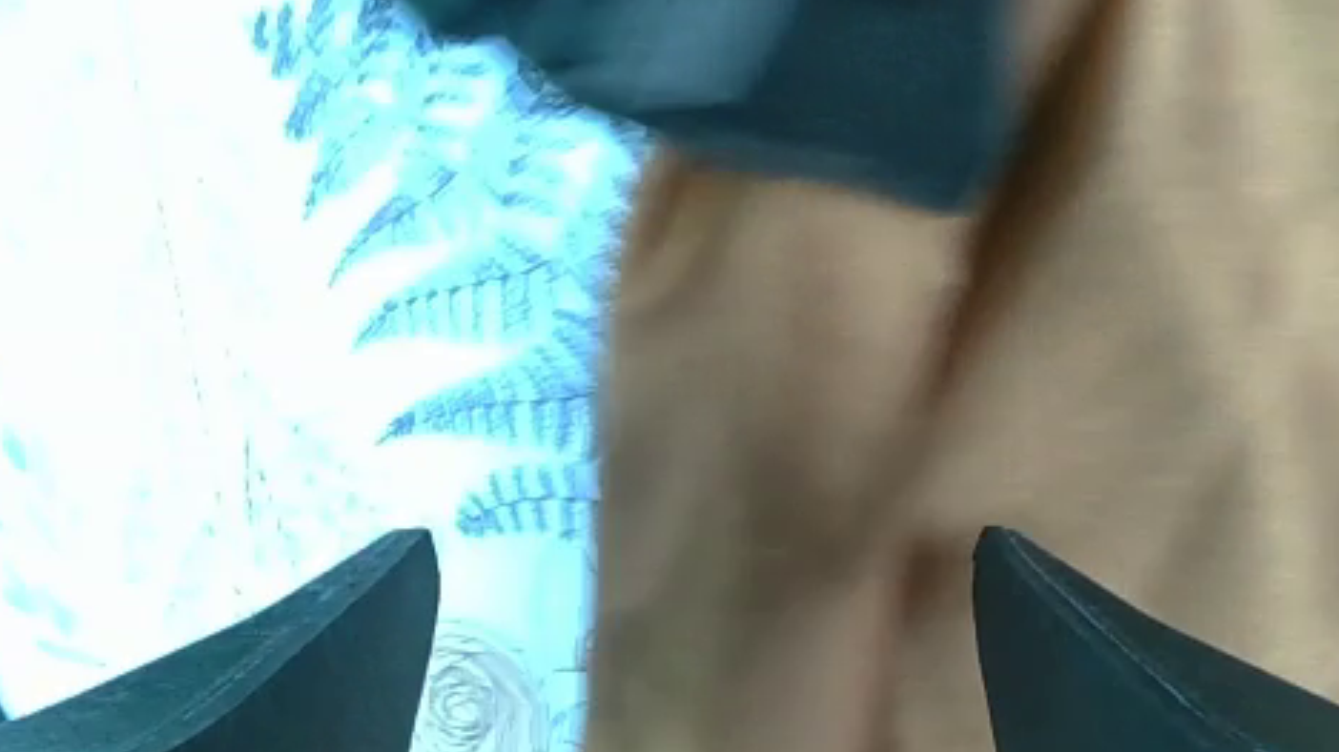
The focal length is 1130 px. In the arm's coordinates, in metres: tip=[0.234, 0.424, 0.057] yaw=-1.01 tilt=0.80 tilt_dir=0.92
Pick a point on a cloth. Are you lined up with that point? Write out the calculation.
Cloth: pixel (1274, 335)
Going straight down, the gripper lands at: (761, 517)
Offset right in the image ≈ 0.071 m
Offset up in the image ≈ 0.029 m
Image right, in the arm's axes = (cos(yaw), sin(yaw)) = (cos(-1.01), sin(-1.01)) = (0.532, -0.847)
Image up, in the arm's axes = (-sin(yaw), cos(yaw)) = (0.847, 0.532)
Move = offset right × image right + offset up × image up = 0.071 × (0.532, -0.847) + 0.029 × (0.847, 0.532) = (0.062, -0.045) m
New position = tip + move = (0.234, 0.424) + (0.062, -0.045) = (0.296, 0.379) m
Length of the move = √(0.062² + (-0.045)²) = 0.077 m
Lined up (within 0.02 m)? 0.077 ≥ 0.02, so no
